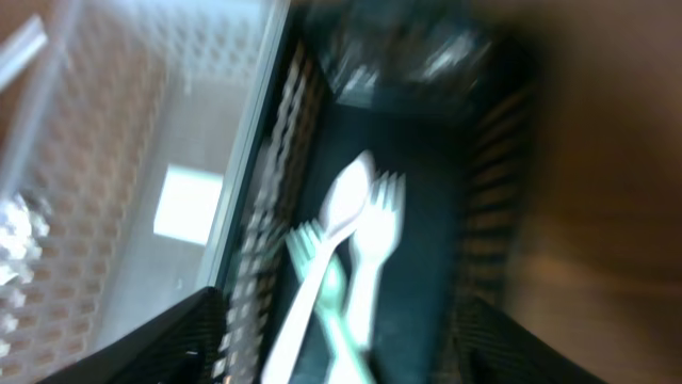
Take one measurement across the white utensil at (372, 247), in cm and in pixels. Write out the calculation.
Actual size ~ 10.6 cm
Edges: (349, 331), (393, 174)
Apparent size = sqrt((393 - 349)**2 + (331 - 174)**2) = 163 px
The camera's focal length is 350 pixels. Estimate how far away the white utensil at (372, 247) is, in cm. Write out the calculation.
Depth = focal length * actual size / apparent size = 350 * 10.6 / 163 = 22.8 cm
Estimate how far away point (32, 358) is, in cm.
20.0
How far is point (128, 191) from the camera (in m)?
0.245
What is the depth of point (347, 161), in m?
0.244
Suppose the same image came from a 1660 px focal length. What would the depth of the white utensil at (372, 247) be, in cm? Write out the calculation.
Depth = focal length * actual size / apparent size = 1660 * 10.6 / 163 = 108.0 cm
